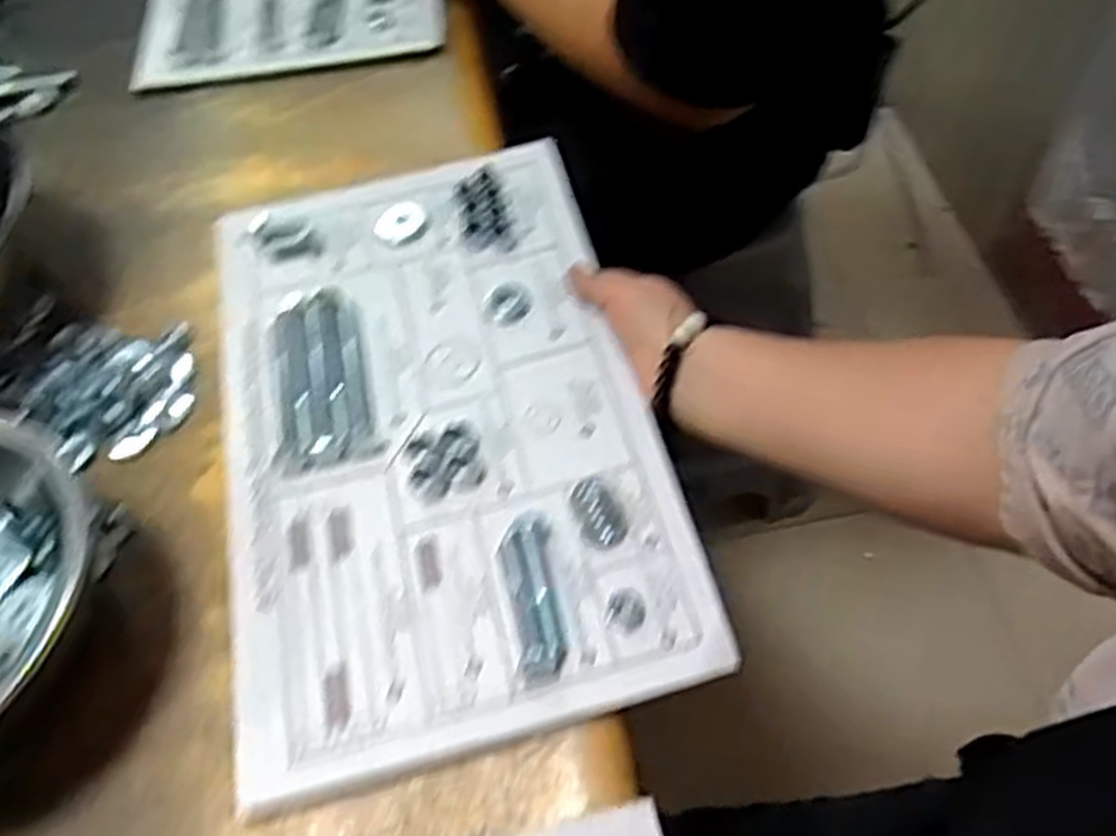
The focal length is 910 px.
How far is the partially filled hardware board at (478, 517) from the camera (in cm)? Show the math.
Opposite edges: (322, 191), (487, 748)
Physical span ≈ 32.1 cm
Span in pixels = √((487 - 322)² + (748 - 191)²) = 581 px
Distance = focal length · physical span / span in pixels = 910 · 32.1 / 581 = 50.3 cm
